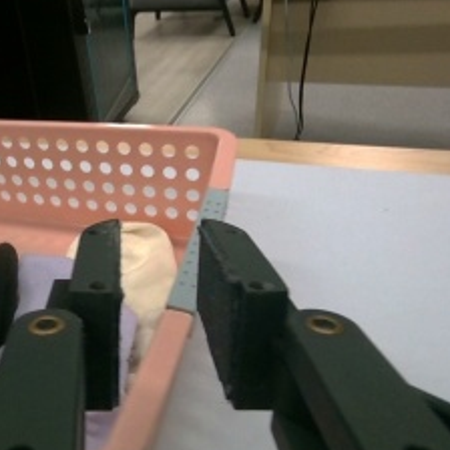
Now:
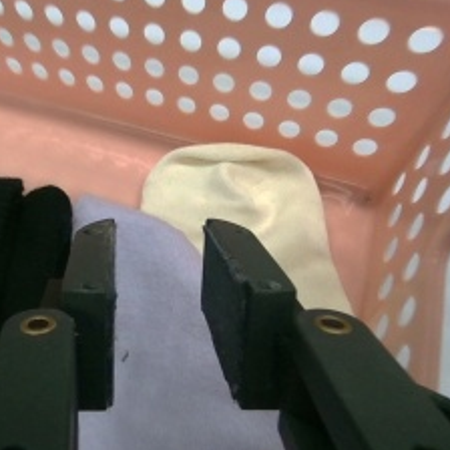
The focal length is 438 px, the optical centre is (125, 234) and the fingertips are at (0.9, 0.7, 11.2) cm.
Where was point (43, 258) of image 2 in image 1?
out of view
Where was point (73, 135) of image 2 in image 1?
[25, 232]
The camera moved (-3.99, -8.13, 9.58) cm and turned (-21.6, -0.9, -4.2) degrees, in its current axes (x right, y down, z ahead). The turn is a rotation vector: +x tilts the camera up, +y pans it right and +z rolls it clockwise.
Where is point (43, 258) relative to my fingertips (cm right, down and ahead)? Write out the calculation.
In image 1: out of view, so can't triangulate
Estimated depth ≈ 14.5 cm
Right of the camera = (x - centre x) · depth / focal length = (43 - 125) · 14.5 / 438 = -2.7 cm
Down from the camera = (y - centre y) · depth / focal length = (258 - 234) · 14.5 / 438 = 0.8 cm
From the fingertips = (right, down, depth) - fingertips = (-2.7, 0.8, 14.5) - (0.9, 0.7, 11.2) = (-3.6, 0.1, 3.3) cm
Would the fingertips close on that exact spot? no
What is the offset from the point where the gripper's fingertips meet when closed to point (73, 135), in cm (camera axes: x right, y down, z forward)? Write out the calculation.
In image 1: (25, 232)
Lens distortion: small
Corrected for the turn = (25, 232) rotated by (21.6, 0.9, 4.2) degrees = (31, 51)
Parallax in y = 51 - 135 = -84 px
Pixels from centre = 51 - 234 = -183 px
Depth = (focal length · move down - pixels from centre · move ahead) / parallax = (438 · (-8.13) - (-183) · 9.58) / (-84) = (-3560.94 - (-1753.14)) / (-84) = -1807.8 / (-84) = 21.5 cm
Right of the camera = (x - centre x) · depth / focal length = (73 - 125) · 21.5 / 438 = -2.6 cm
Down from the camera = (y - centre y) · depth / focal length = (135 - 234) · 21.5 / 438 = -4.9 cm
From the fingertips = (right, down, depth) - fingertips = (-2.6, -4.9, 21.5) - (0.9, 0.7, 11.2) = (-3.5, -5.6, 10.3) cm
Would the fingertips close on that exact spot? no
